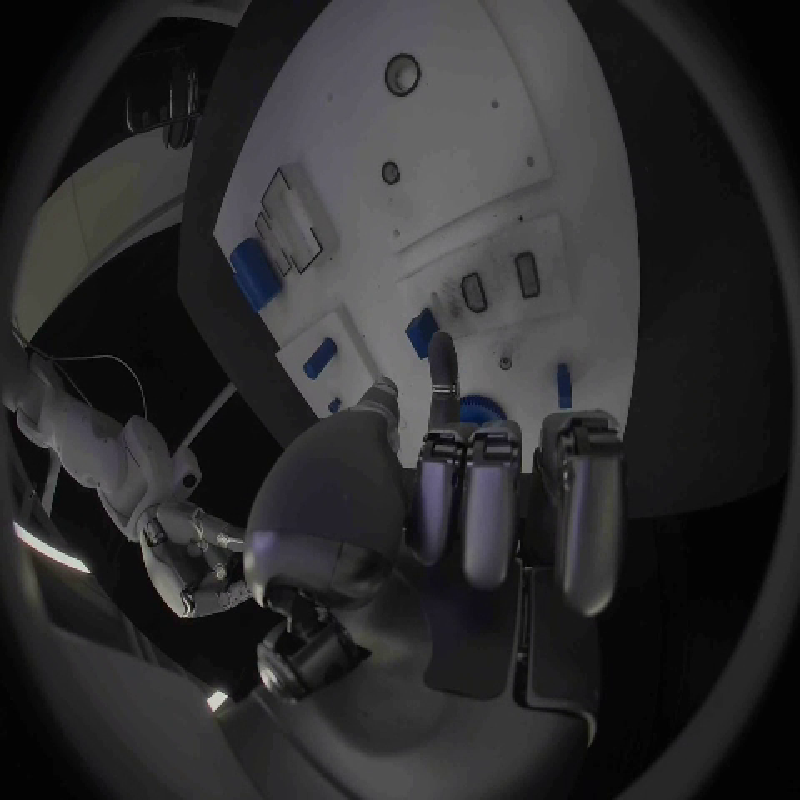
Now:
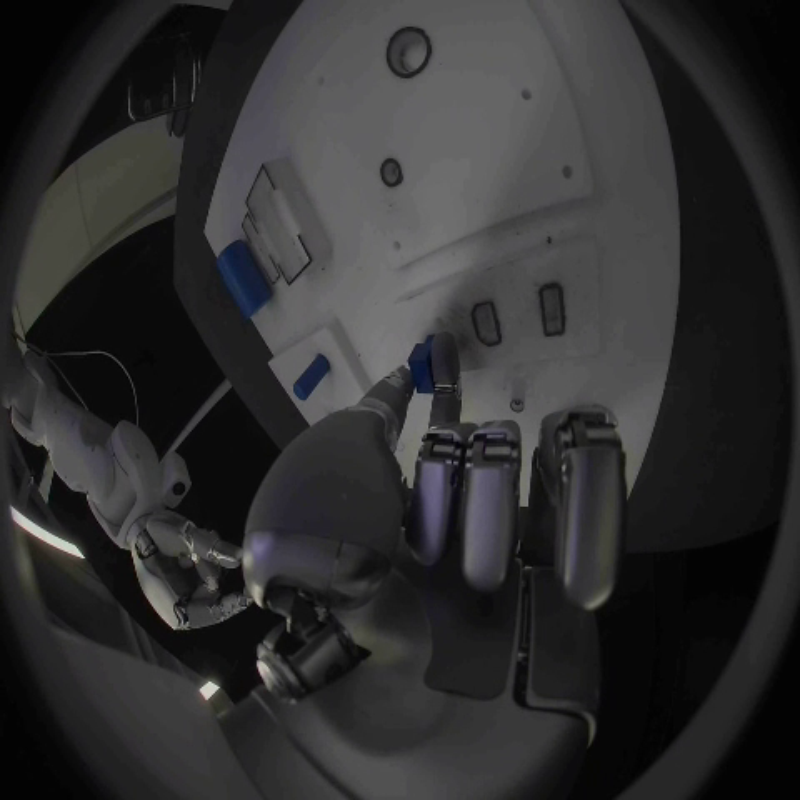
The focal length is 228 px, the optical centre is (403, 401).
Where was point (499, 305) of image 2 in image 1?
[483, 276]
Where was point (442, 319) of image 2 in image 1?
[436, 292]
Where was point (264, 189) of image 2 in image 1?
[278, 189]
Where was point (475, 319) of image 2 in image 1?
[464, 290]
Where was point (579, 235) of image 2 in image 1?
[545, 212]
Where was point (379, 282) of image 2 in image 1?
[380, 266]
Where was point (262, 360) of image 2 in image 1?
[269, 354]
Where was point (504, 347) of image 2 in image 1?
[490, 312]
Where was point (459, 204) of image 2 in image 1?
[446, 195]
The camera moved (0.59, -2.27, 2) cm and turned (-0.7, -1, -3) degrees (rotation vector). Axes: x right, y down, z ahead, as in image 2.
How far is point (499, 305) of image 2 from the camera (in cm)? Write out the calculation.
Same point in image 1: (483, 276)
Lens distortion: too large to triangulate
Estimated depth ≈ 11.3 cm
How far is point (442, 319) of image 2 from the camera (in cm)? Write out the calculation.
Same point in image 1: (436, 292)
Lens distortion: too large to triangulate
Estimated depth ≈ 13.2 cm
